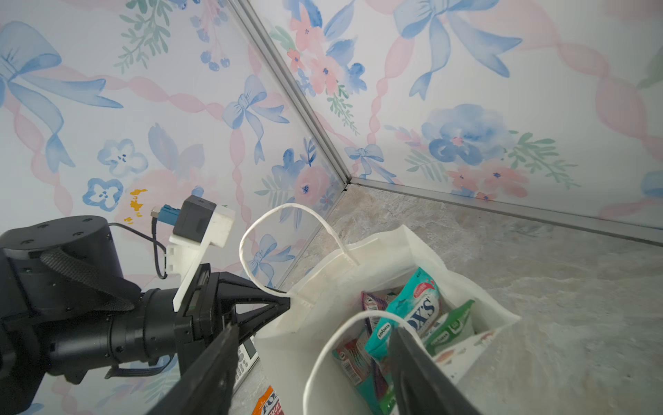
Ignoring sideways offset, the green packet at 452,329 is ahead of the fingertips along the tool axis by 10.9 centimetres.
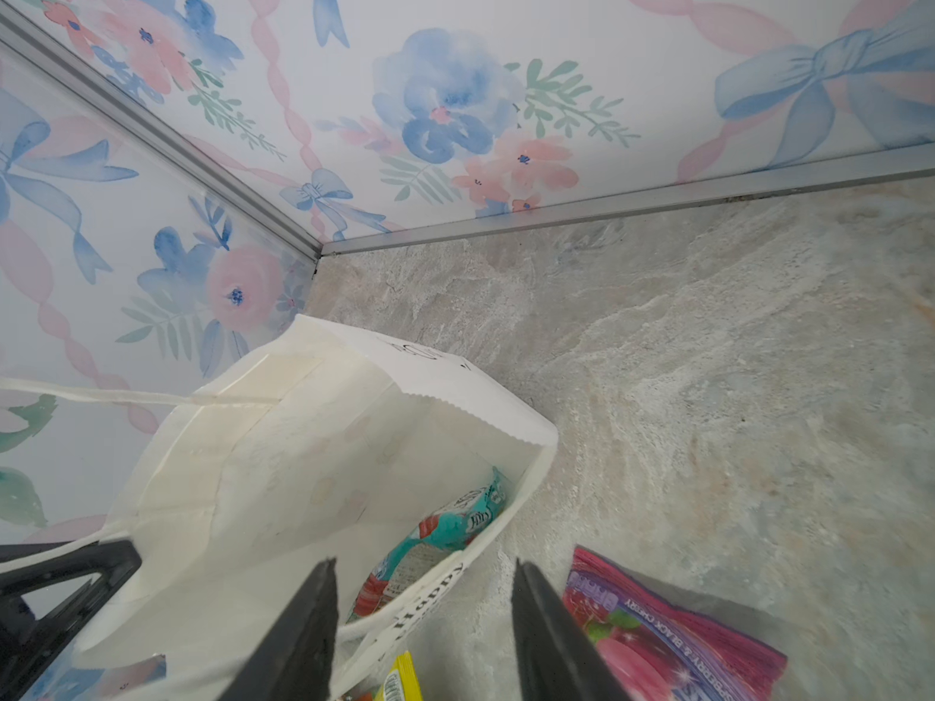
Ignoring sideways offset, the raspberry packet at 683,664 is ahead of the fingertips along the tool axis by 8.4 centimetres.
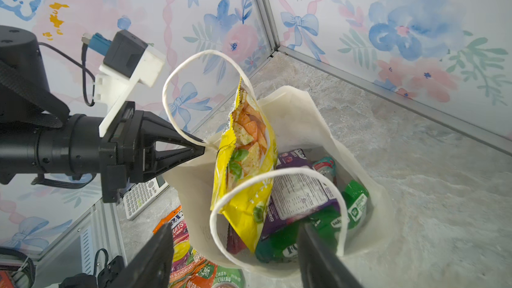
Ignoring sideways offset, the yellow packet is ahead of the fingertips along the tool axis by 10.6 centimetres.
